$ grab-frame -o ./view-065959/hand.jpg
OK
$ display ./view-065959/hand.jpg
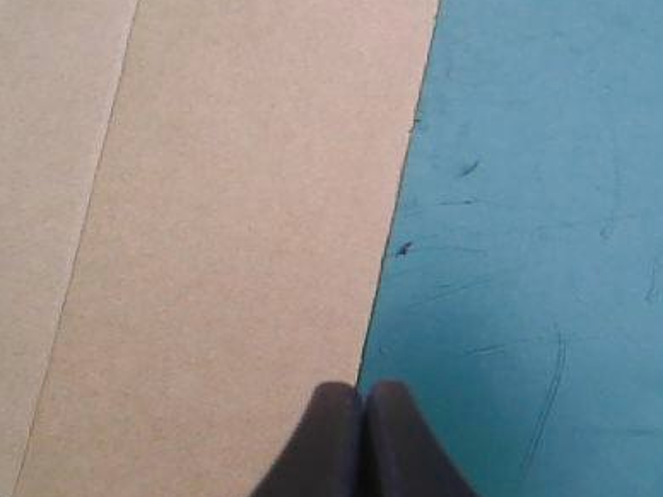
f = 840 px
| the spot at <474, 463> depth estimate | 25.7 cm |
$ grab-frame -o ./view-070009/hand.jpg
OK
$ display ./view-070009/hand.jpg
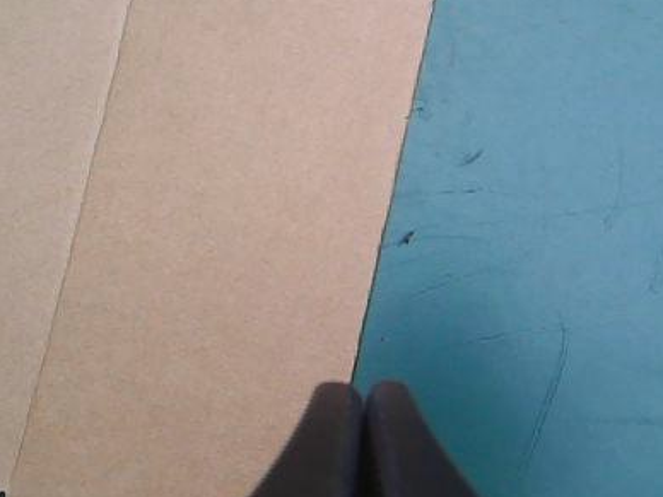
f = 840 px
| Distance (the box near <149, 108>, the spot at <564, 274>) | 14.2 cm |
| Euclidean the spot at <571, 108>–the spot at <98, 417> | 17.7 cm |
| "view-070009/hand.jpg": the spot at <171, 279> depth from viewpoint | 27.0 cm |
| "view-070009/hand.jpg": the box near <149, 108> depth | 27.5 cm |
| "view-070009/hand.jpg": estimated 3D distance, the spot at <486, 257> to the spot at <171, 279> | 10.0 cm |
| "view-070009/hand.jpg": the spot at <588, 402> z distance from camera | 25.5 cm |
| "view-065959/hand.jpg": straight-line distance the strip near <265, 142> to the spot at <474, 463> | 11.9 cm |
